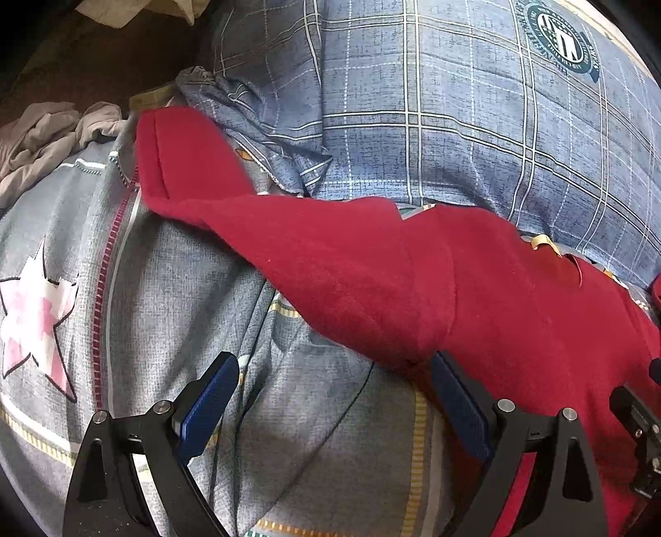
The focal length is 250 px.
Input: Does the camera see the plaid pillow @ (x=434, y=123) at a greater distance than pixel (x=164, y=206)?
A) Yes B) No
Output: A) Yes
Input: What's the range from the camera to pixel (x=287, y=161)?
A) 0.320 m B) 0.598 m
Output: A) 0.320 m
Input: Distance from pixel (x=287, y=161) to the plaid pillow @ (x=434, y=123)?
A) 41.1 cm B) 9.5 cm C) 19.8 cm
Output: C) 19.8 cm
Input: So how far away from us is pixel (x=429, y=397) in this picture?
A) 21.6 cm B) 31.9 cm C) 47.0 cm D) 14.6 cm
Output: D) 14.6 cm
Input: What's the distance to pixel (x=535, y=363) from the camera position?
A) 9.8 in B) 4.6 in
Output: B) 4.6 in
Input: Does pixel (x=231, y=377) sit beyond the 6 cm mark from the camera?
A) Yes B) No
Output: A) Yes
